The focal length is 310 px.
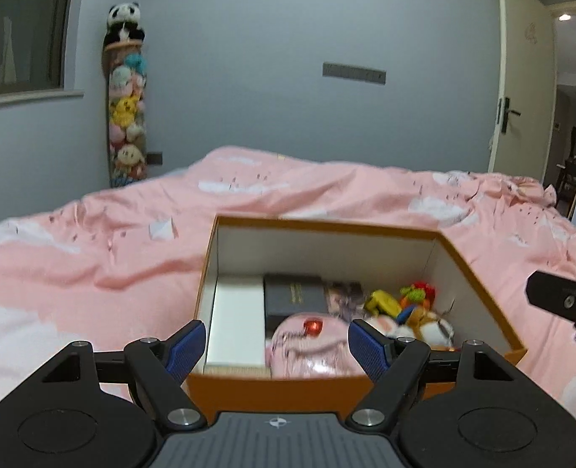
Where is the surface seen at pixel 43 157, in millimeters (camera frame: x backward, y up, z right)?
(-1203, 412, -1231)

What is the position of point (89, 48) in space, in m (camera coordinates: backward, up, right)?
(-1.400, 1.173, -1.208)

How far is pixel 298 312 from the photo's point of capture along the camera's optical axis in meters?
0.343

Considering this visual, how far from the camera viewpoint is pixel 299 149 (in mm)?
2027

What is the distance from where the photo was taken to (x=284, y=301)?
1.174 ft

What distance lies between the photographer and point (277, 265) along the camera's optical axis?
39.1 cm

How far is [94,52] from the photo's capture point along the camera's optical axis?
1463 millimetres

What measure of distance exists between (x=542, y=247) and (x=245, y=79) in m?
1.851

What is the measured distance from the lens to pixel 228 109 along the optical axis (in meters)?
1.921

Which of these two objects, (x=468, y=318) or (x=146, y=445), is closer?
(x=146, y=445)

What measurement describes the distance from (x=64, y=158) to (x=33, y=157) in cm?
27.3

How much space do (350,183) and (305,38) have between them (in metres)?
1.543

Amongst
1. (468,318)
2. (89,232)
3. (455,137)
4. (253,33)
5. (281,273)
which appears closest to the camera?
(468,318)

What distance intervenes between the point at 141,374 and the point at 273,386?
13.0 cm

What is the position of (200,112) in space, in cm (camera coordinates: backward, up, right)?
(-192.1, 81.4, -57.1)

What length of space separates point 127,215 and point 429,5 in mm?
2289

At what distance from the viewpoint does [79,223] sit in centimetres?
49.2

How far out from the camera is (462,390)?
0.198 ft

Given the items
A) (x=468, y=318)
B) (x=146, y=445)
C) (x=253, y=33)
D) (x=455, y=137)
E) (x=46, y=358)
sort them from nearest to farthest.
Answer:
(x=146, y=445) → (x=46, y=358) → (x=468, y=318) → (x=253, y=33) → (x=455, y=137)

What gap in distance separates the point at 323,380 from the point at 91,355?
0.485 feet

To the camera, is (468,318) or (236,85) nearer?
(468,318)

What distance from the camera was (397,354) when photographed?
0.096 m

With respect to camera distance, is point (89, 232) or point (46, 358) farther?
point (89, 232)
